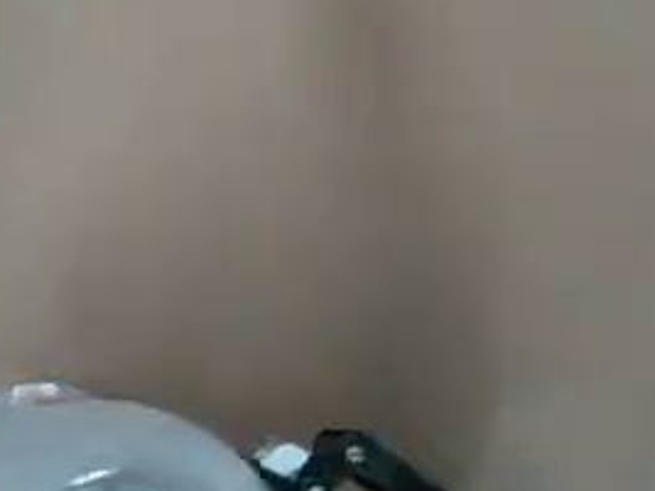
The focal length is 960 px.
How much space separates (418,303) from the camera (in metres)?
0.467

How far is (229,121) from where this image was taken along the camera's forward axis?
1.445 feet

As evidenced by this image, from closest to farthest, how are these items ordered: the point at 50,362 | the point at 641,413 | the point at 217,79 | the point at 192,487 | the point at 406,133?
1. the point at 192,487
2. the point at 50,362
3. the point at 217,79
4. the point at 406,133
5. the point at 641,413

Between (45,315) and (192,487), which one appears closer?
(192,487)

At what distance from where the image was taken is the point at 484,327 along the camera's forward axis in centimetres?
47.9

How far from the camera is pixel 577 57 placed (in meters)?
0.515

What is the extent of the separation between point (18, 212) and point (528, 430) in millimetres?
268

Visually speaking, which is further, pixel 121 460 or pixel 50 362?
pixel 50 362

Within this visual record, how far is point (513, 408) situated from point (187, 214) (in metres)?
0.189

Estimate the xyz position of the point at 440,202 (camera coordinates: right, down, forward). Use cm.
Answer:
(5.3, -1.9, 47.7)

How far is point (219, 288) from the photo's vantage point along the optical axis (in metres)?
0.430

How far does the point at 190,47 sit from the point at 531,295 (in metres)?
0.206

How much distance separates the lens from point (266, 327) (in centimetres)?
43.6

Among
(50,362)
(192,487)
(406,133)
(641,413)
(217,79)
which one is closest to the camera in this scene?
(192,487)

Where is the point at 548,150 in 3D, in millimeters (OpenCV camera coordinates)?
(108, -45, 503)

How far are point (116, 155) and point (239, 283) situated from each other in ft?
0.258

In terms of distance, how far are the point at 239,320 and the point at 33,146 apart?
11.8 cm

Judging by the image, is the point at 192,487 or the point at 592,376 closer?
the point at 192,487

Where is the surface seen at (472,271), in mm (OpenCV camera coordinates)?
(69, 14, 480)

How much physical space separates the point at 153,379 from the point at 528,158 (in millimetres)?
219

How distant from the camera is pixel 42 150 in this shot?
1.334 ft

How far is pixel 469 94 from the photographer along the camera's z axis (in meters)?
0.489

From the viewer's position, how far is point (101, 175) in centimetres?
41.5
